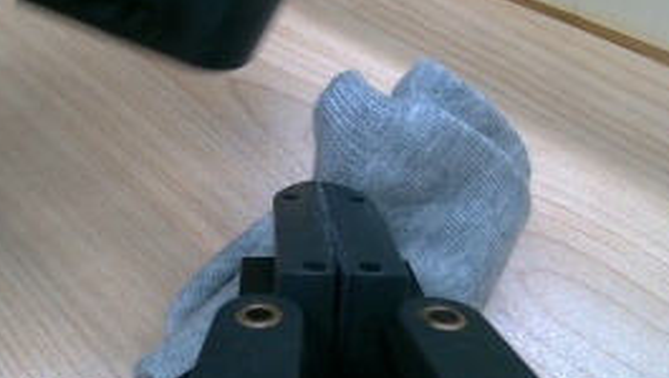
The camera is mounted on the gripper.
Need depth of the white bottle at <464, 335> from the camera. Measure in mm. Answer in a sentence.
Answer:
I can't find the white bottle in this picture.
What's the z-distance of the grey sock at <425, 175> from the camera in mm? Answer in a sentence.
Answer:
The depth is 97 mm.
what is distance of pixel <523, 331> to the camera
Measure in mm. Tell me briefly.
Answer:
120 mm or so.
